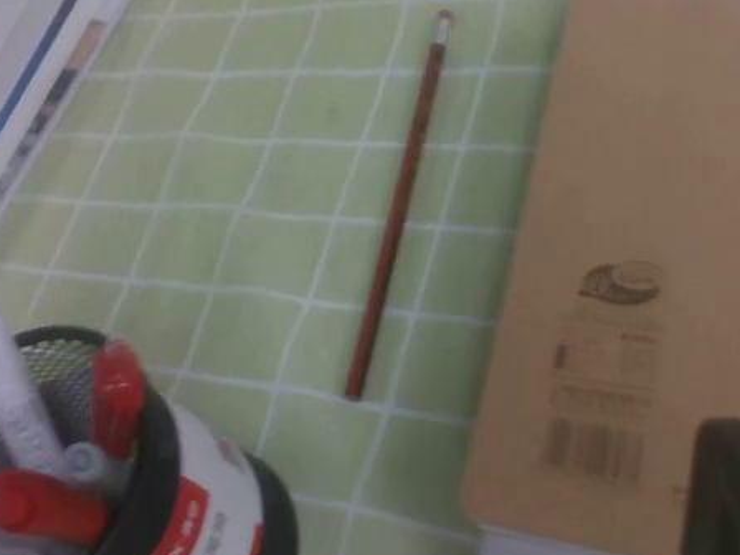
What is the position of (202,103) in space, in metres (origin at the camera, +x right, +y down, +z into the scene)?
(-0.082, -0.085, 0.491)

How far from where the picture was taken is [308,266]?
41.1cm

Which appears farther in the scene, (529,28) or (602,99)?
(529,28)

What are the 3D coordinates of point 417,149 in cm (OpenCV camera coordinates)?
(2.0, -5.3, 41.6)

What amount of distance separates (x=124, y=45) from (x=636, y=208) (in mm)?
319

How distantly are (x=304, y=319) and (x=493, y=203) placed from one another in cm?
8.8

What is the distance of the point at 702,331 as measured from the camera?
0.984ft

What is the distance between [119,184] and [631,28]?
25.0 cm

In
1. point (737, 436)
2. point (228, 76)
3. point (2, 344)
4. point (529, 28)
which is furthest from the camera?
point (228, 76)

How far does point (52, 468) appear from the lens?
0.31 m

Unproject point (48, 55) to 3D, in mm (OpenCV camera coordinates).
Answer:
(-169, -117, 534)

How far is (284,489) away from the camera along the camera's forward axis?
355 millimetres

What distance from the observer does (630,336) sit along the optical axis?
30.7 centimetres

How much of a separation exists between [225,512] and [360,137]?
0.19 meters

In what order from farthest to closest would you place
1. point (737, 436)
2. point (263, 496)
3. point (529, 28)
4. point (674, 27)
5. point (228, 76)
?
point (228, 76)
point (529, 28)
point (674, 27)
point (263, 496)
point (737, 436)

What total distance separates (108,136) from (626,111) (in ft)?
0.89

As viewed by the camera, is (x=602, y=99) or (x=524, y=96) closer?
(x=602, y=99)

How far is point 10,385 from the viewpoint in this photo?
0.984ft

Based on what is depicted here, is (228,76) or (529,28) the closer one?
(529,28)

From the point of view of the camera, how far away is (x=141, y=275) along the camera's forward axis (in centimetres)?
44.7

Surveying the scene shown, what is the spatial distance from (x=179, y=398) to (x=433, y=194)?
13.2cm

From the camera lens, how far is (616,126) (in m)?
0.35

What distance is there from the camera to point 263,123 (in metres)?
0.47
